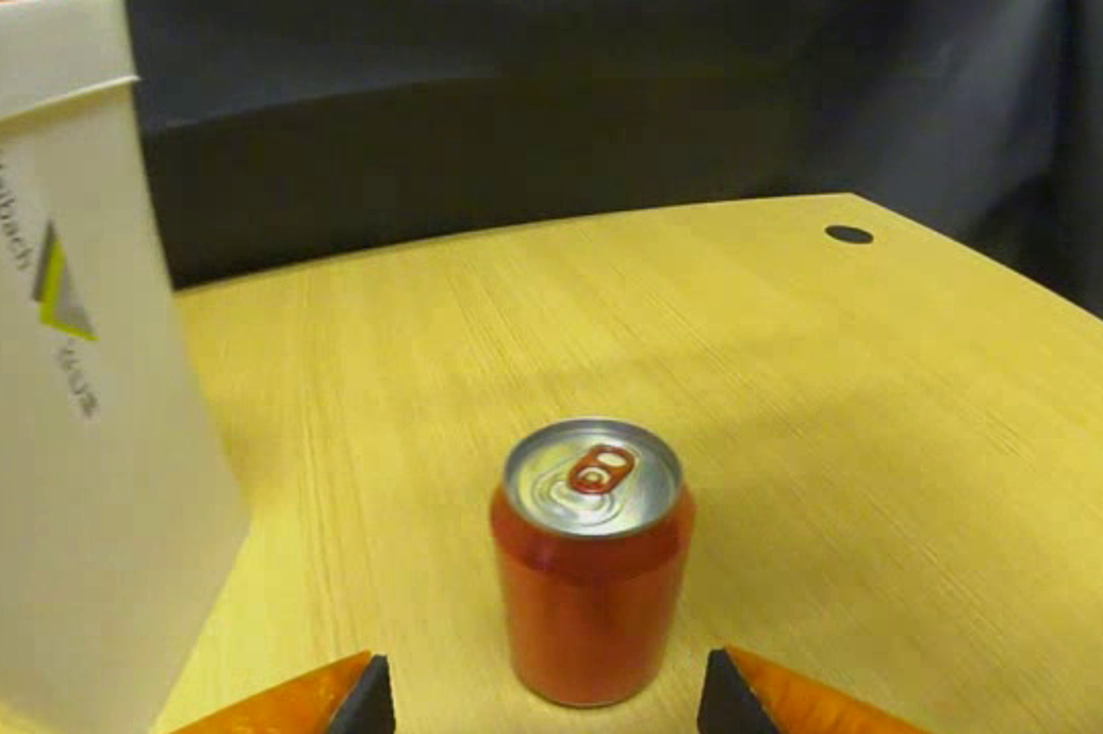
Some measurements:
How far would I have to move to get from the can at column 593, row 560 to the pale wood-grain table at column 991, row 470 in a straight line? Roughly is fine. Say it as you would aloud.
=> Two hundred ninety-seven millimetres
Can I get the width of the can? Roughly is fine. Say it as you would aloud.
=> Fifty-one millimetres
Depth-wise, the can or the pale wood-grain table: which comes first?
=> The can
